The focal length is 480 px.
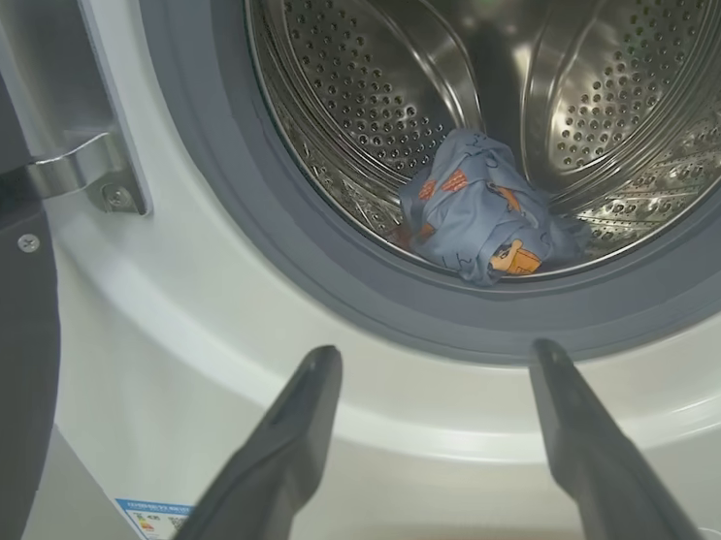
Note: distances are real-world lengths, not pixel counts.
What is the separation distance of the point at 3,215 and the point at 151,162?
0.064 m

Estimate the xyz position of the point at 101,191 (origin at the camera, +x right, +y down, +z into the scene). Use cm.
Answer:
(-12.0, -3.6, 25.1)

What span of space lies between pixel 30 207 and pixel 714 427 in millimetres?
382

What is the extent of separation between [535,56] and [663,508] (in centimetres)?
53.4

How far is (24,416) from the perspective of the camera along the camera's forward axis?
0.722 feet

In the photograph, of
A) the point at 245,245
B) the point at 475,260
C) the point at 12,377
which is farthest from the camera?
the point at 475,260

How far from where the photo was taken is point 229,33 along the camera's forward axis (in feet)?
0.737

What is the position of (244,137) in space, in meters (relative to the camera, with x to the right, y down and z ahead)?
(-0.051, -0.060, 0.235)

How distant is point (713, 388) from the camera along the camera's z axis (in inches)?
10.33

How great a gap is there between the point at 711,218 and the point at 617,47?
0.321 metres

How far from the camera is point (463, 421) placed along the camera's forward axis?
12.39 inches

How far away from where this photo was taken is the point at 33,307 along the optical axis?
0.215 metres

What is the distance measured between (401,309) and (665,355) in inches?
6.58

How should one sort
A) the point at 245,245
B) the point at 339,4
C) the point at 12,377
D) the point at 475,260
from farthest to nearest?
the point at 339,4 > the point at 475,260 > the point at 245,245 > the point at 12,377

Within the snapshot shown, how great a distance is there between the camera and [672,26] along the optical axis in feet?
1.500

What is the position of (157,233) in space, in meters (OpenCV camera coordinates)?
(-0.101, -0.018, 0.266)

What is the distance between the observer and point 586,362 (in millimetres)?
275

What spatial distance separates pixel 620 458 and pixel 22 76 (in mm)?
239

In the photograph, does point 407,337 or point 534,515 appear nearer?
point 407,337

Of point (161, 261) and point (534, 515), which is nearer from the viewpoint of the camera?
point (161, 261)

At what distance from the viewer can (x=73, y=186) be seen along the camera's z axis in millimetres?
223

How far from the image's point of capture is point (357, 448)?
1.050ft

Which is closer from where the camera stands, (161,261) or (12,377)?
(12,377)
